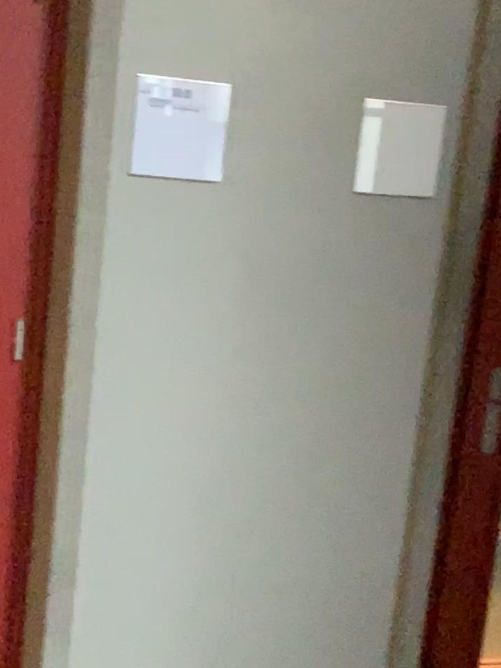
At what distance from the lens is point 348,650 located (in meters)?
2.88

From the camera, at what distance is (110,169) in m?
2.41

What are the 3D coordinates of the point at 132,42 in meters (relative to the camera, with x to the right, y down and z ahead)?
(-0.25, -0.62, 2.38)

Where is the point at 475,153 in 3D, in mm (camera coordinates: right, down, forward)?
(548, -439, 2787)

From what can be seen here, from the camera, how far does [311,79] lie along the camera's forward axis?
255cm

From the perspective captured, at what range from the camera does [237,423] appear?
2652 millimetres

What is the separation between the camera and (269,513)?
2.73 m

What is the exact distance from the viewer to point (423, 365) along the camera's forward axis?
280 cm

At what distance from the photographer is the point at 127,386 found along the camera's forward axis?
254cm

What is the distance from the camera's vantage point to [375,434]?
2788 mm

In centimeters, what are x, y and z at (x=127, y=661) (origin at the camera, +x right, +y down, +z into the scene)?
(-30, 79, 267)

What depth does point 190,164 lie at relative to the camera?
2.49 metres

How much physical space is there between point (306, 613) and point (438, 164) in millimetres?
1152
